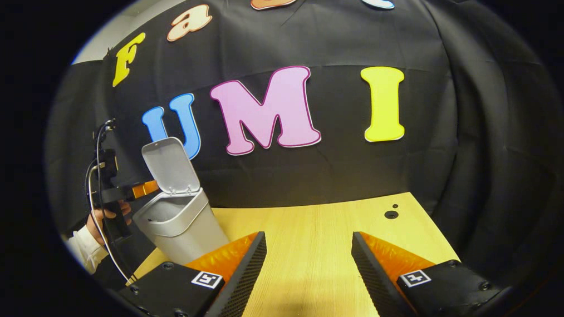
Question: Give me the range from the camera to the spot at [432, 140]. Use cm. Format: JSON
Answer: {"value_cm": 49.3}

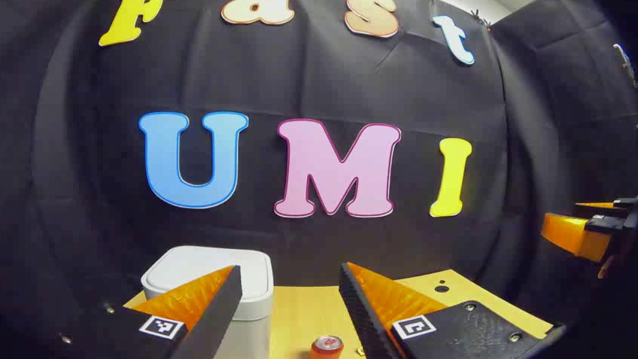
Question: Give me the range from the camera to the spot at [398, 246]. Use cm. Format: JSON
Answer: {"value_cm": 75.8}

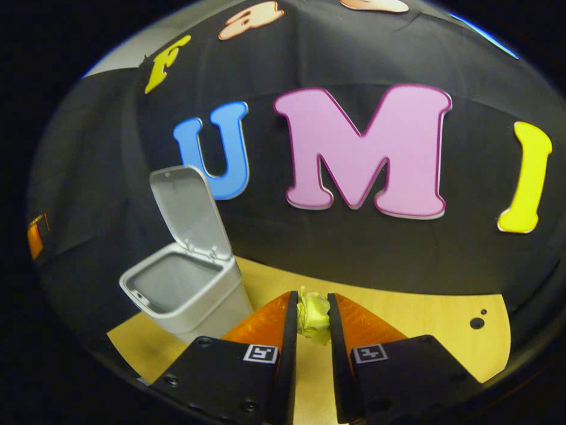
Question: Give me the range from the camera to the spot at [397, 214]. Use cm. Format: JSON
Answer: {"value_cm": 34.5}

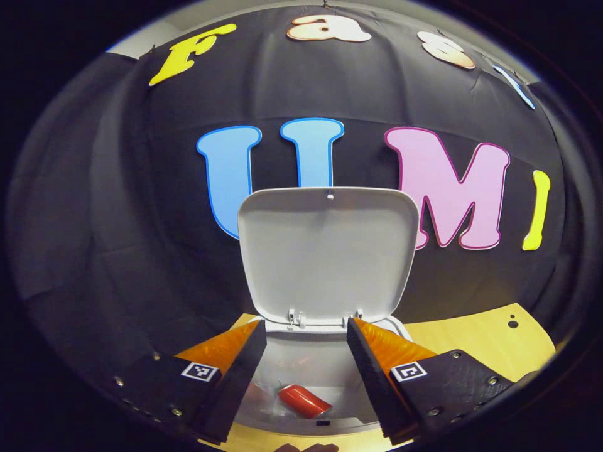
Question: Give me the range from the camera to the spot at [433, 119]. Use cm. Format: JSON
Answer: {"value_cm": 31.2}

